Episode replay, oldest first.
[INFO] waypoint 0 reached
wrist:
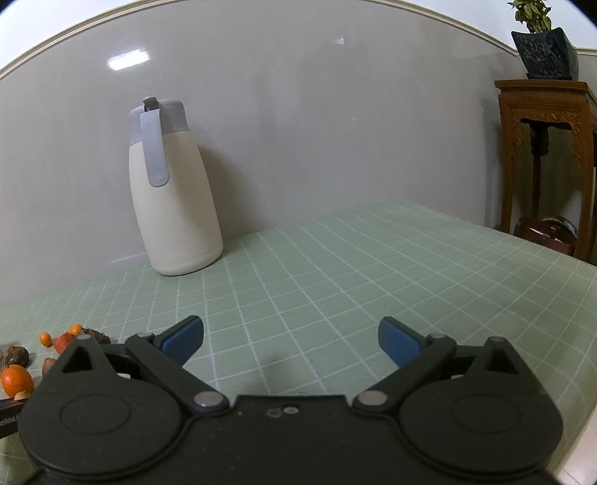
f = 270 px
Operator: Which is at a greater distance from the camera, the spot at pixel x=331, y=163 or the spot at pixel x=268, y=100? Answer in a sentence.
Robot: Ranking the spot at pixel x=331, y=163 and the spot at pixel x=268, y=100 by depth, the farther comes out as the spot at pixel x=331, y=163.
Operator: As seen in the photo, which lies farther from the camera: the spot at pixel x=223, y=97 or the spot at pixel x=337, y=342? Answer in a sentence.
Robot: Given the spot at pixel x=223, y=97 and the spot at pixel x=337, y=342, the farther one from the lens is the spot at pixel x=223, y=97.
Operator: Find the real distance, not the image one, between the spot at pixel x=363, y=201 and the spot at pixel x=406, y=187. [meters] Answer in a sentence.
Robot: Measured point to point, the spot at pixel x=363, y=201 and the spot at pixel x=406, y=187 are 0.130 m apart.
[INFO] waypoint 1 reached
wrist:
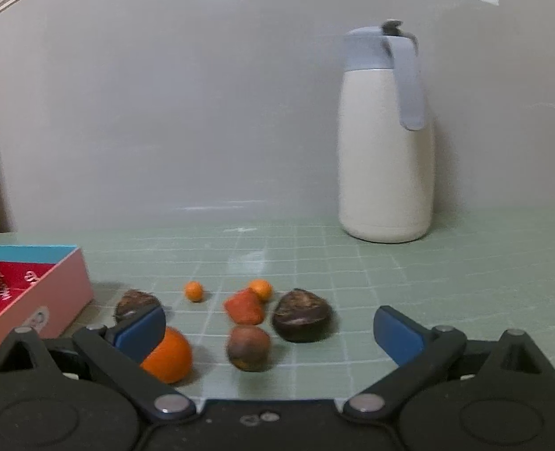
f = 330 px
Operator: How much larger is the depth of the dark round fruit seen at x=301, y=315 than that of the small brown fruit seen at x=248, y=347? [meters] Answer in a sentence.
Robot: With the small brown fruit seen at x=248, y=347 set to zero depth, the dark round fruit seen at x=301, y=315 sits at 0.030 m.
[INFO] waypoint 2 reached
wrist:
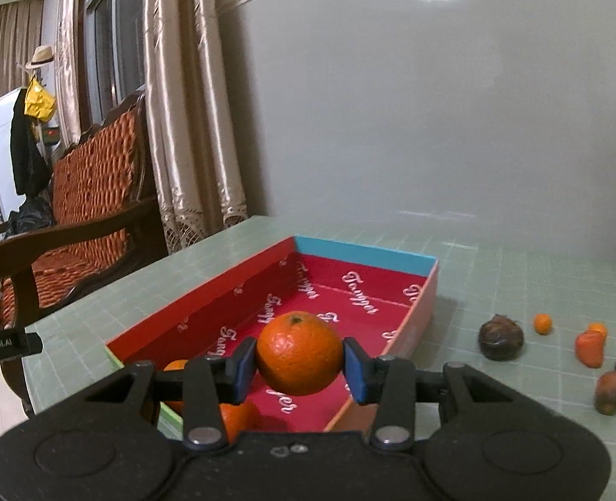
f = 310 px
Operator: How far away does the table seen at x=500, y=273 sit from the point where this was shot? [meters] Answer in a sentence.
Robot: The camera is separated from the table seen at x=500, y=273 by 0.339 m.
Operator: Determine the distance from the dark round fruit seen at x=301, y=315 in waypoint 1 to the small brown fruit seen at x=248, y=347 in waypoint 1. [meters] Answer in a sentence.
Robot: The dark round fruit seen at x=301, y=315 in waypoint 1 and the small brown fruit seen at x=248, y=347 in waypoint 1 sit about 0.048 m from each other.
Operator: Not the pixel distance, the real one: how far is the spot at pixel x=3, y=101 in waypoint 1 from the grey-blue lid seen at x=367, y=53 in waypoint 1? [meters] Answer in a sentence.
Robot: As the crow flies, the spot at pixel x=3, y=101 in waypoint 1 to the grey-blue lid seen at x=367, y=53 in waypoint 1 is 0.716 m.
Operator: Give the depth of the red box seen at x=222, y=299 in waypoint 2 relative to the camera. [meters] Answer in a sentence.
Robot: The depth at the red box seen at x=222, y=299 in waypoint 2 is 0.279 m.
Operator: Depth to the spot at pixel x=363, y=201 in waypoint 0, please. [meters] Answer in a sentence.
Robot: The spot at pixel x=363, y=201 in waypoint 0 appears at a camera distance of 0.594 m.
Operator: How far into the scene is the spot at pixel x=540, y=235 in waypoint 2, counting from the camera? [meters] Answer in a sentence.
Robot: The estimated depth of the spot at pixel x=540, y=235 in waypoint 2 from the camera is 0.407 m.
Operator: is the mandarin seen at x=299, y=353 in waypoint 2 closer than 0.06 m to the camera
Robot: no
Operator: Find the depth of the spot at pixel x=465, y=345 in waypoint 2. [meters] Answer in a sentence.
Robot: The depth of the spot at pixel x=465, y=345 in waypoint 2 is 0.239 m.
